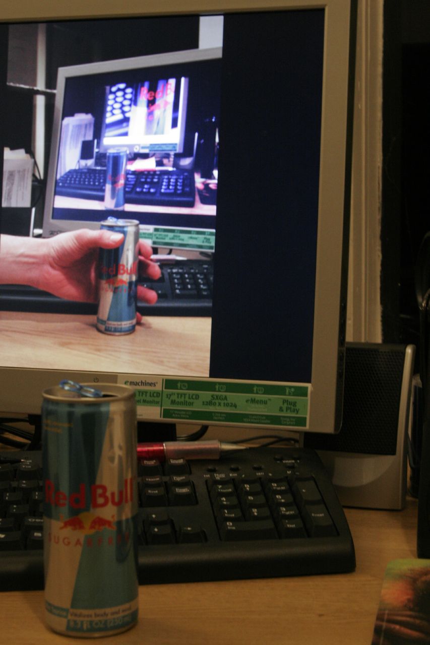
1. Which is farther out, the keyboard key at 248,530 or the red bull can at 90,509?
The keyboard key sits farther back.
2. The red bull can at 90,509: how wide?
It measures about 5.0 centimeters.
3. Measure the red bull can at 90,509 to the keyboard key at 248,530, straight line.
Around 13.3 centimeters.
